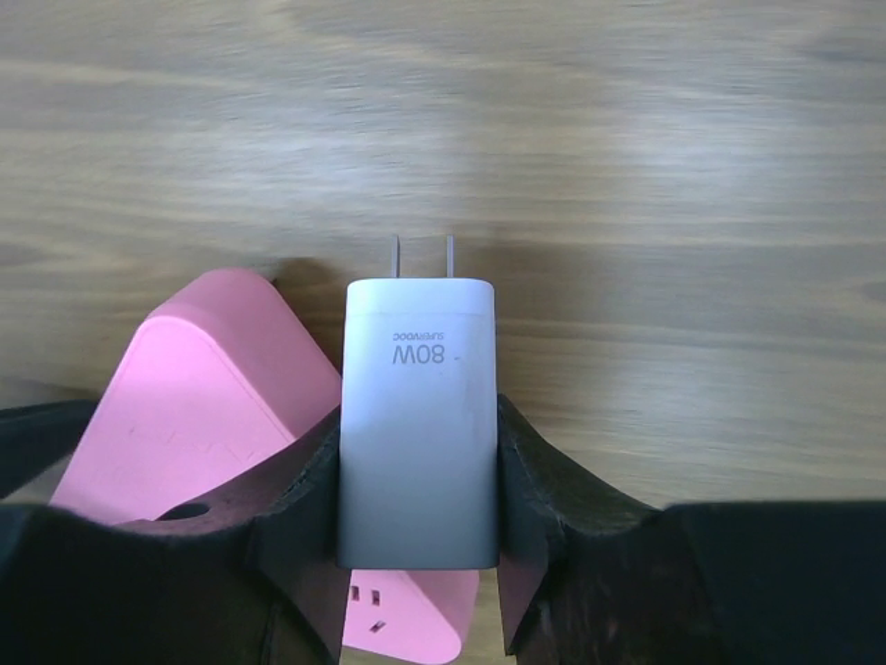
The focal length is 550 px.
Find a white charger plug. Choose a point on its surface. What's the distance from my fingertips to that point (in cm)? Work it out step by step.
Where the fingertips would meet: pixel (426, 407), depth ≈ 14.9 cm
White charger plug: pixel (418, 403), depth ≈ 10.3 cm
Forward = object depth - fingertip depth = 10.3 - 14.9 = -4.6 cm
Right of the fingertips ≈ 0.0 cm
Down from the fingertips ≈ -0.7 cm
Total distance = √(forward² + right² + down²) = √((-4.6)² + 0.0² + (-0.7)²) = 4.7 cm
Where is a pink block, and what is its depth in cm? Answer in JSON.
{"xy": [208, 387], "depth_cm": 13.1}
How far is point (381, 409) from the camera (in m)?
0.104
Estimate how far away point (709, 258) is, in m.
0.147
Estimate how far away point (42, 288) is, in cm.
19.2
